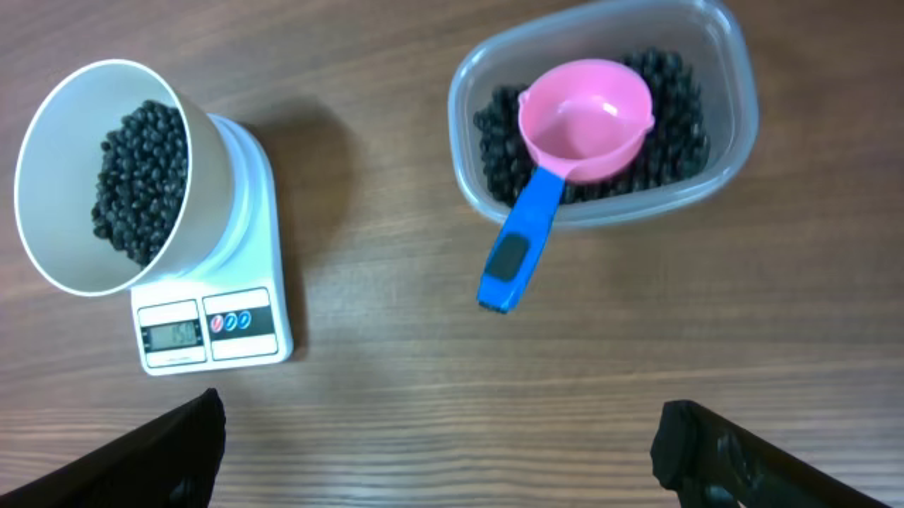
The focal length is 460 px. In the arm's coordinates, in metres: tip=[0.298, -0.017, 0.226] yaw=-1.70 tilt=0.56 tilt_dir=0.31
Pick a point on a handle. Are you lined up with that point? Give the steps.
Handle: pixel (519, 246)
Where the gripper would land: (536, 328)
Offset right in the picture ≈ -0.002 m
Offset up in the picture ≈ 0.050 m
Picture right, in the arm's axes = (cos(yaw), sin(yaw)) = (cos(-1.70), sin(-1.70)) = (-0.129, -0.992)
Picture up, in the arm's axes = (-sin(yaw), cos(yaw)) = (0.992, -0.129)
Move = offset right × picture right + offset up × picture up = -0.002 × (-0.129, -0.992) + 0.050 × (0.992, -0.129) = (0.050, -0.004) m
New position = tip + move = (0.298, -0.017) + (0.050, -0.004) = (0.348, -0.021) m
Distance to move = √(0.050² + (-0.004)²) = 0.050 m
Lined up (within 0.02 m)? 0.050 ≥ 0.02, so no
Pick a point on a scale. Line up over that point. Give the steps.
Scale: pixel (208, 312)
Where the gripper would land: (536, 328)
Offset right in the picture ≈ -0.270 m
Offset up in the picture ≈ 0.005 m
Picture right, in the arm's axes = (cos(yaw), sin(yaw)) = (cos(-1.70), sin(-1.70)) = (-0.129, -0.992)
Picture up, in the arm's axes = (-sin(yaw), cos(yaw)) = (0.992, -0.129)
Move = offset right × picture right + offset up × picture up = -0.270 × (-0.129, -0.992) + 0.005 × (0.992, -0.129) = (0.040, 0.267) m
New position = tip + move = (0.298, -0.017) + (0.040, 0.267) = (0.338, 0.250) m
Distance to move = √(0.040² + 0.267²) = 0.270 m
Lined up before the move (within 0.02 m)? 0.270 ≥ 0.02, so no
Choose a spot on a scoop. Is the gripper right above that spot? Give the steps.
Scoop: pixel (585, 112)
Where the gripper would land: (536, 328)
Offset right in the picture ≈ 0.034 m
Offset up in the picture ≈ 0.141 m
Picture right, in the arm's axes = (cos(yaw), sin(yaw)) = (cos(-1.70), sin(-1.70)) = (-0.129, -0.992)
Picture up, in the arm's axes = (-sin(yaw), cos(yaw)) = (0.992, -0.129)
Move = offset right × picture right + offset up × picture up = 0.034 × (-0.129, -0.992) + 0.141 × (0.992, -0.129) = (0.135, -0.052) m
New position = tip + move = (0.298, -0.017) + (0.135, -0.052) = (0.433, -0.069) m
Distance to move = √(0.135² + (-0.052)²) = 0.145 m
Lined up (within 0.02 m)? 0.145 ≥ 0.02, so no
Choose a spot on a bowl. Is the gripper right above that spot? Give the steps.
Bowl: pixel (610, 28)
Where the gripper would land: (536, 328)
Offset right in the picture ≈ 0.049 m
Offset up in the picture ≈ 0.178 m
Picture right, in the arm's axes = (cos(yaw), sin(yaw)) = (cos(-1.70), sin(-1.70)) = (-0.129, -0.992)
Picture up, in the arm's axes = (-sin(yaw), cos(yaw)) = (0.992, -0.129)
Move = offset right × picture right + offset up × picture up = 0.049 × (-0.129, -0.992) + 0.178 × (0.992, -0.129) = (0.170, -0.072) m
New position = tip + move = (0.298, -0.017) + (0.170, -0.072) = (0.468, -0.089) m
Distance to move = √(0.170² + (-0.072)²) = 0.185 m
Lined up (within 0.02 m)? 0.185 ≥ 0.02, so no
